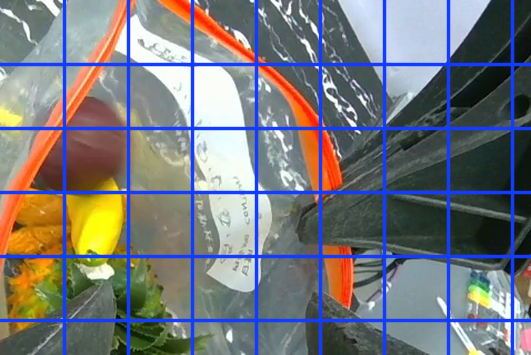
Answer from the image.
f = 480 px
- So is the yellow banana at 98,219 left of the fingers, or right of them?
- left
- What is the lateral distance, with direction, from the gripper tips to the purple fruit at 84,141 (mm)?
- 63 mm left
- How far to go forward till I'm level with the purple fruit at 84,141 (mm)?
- 107 mm
